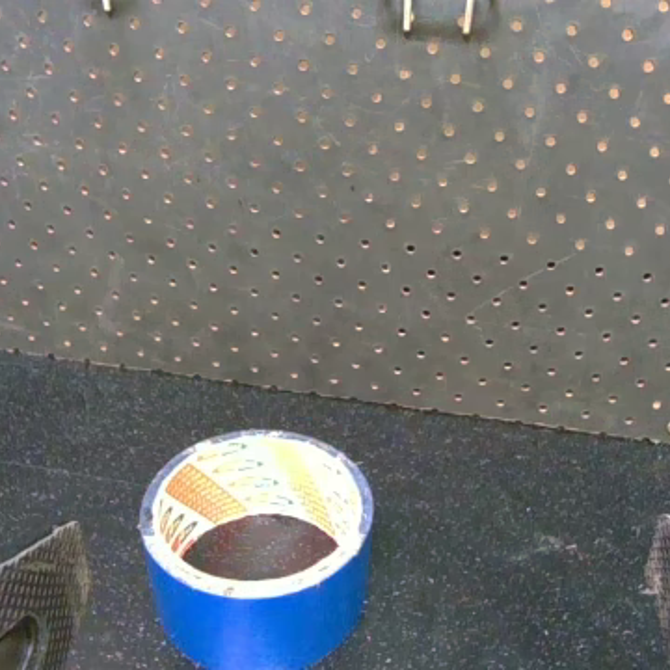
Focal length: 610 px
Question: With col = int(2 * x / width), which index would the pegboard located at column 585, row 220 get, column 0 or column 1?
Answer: column 1

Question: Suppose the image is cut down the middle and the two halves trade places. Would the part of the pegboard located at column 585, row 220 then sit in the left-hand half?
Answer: yes

